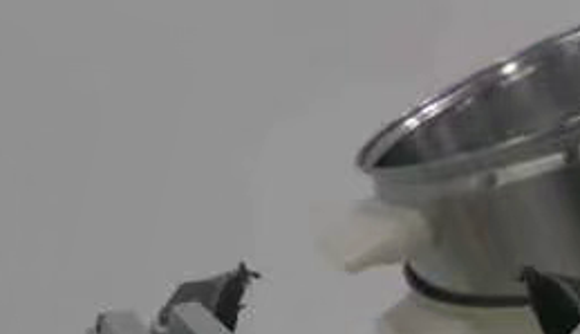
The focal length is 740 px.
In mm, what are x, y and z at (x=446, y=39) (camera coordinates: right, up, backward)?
(157, 127, -723)

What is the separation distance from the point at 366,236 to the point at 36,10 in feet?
1.392

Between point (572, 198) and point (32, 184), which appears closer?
point (572, 198)

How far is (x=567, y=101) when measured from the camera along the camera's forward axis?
20.37 inches

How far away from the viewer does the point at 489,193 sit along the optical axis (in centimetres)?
31.6

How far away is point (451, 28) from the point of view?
0.723 meters

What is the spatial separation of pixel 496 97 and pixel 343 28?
22.7cm

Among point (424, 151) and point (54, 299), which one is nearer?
point (424, 151)

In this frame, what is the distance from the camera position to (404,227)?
1.177 ft

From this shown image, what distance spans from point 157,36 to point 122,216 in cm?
16.6

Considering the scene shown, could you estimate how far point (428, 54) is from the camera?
2.368ft

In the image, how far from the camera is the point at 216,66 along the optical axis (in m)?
0.690

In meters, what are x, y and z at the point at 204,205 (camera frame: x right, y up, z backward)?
(-0.078, -0.034, -0.700)

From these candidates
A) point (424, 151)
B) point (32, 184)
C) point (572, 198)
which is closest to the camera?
point (572, 198)

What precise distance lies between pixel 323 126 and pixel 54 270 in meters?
0.276

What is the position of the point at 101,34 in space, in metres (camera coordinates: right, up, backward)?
(-0.167, 0.119, -0.671)

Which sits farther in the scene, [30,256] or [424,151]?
[30,256]

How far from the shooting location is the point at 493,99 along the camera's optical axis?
0.518m

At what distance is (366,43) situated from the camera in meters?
0.711

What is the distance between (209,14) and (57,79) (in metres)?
0.147

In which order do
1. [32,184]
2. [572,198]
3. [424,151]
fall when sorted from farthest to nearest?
[32,184] → [424,151] → [572,198]

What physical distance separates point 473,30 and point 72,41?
0.383m

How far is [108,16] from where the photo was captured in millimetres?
670
